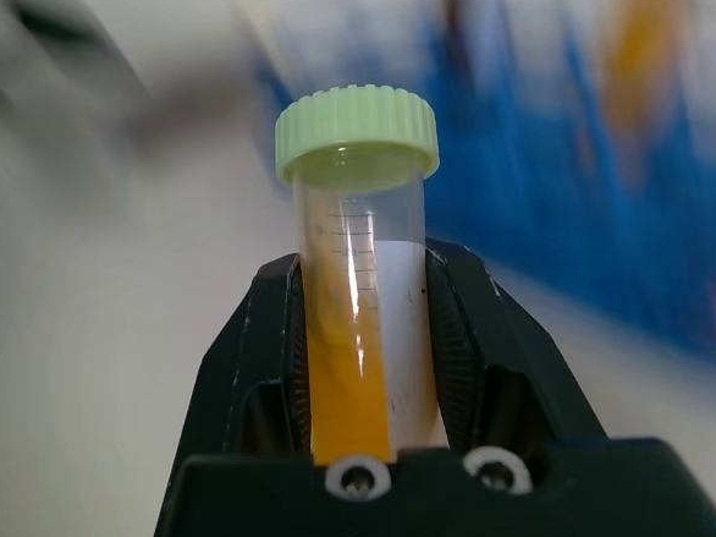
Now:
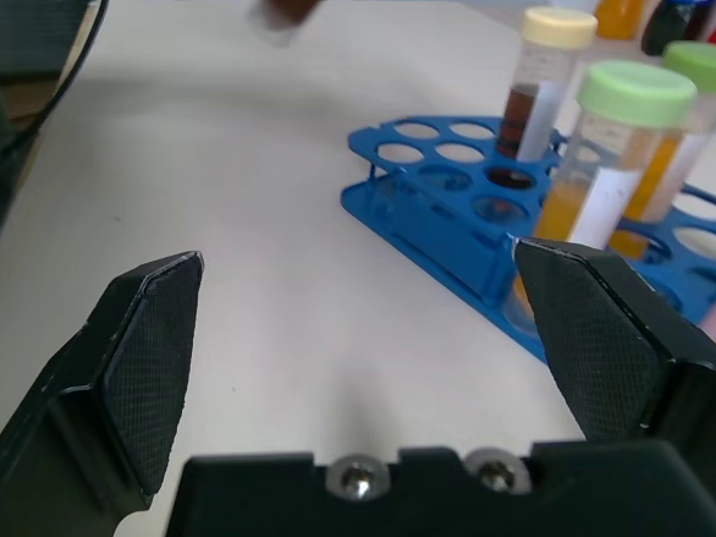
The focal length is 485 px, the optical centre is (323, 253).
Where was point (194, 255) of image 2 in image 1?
on the gripper
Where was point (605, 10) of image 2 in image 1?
out of view
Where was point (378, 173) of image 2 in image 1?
hidden
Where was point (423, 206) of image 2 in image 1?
hidden
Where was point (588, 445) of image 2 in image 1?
on the gripper
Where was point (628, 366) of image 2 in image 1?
on the gripper
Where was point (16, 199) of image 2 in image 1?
out of view
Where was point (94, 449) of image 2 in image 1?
on the gripper
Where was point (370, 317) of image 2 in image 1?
hidden
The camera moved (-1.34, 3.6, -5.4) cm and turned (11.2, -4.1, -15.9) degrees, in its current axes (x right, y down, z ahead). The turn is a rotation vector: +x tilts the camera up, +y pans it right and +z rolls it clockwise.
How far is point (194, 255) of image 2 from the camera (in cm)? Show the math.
Same point in image 1: it moves with the camera, so can't triangulate
Estimated depth ≈ 10.0 cm
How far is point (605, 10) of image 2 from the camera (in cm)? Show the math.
Same point in image 1: out of view, so can't triangulate
Estimated depth ≈ 71.2 cm
